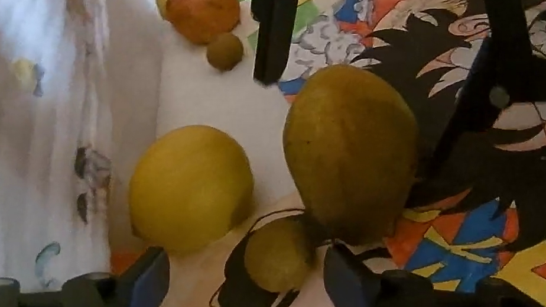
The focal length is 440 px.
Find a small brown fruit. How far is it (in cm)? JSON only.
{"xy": [280, 252], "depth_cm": 16.2}
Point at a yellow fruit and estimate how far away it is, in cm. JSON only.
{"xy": [190, 195], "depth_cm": 18.6}
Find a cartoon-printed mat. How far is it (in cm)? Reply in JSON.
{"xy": [538, 272], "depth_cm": 11.7}
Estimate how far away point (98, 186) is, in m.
0.175
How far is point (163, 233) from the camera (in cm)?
18.8
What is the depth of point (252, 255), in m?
0.164
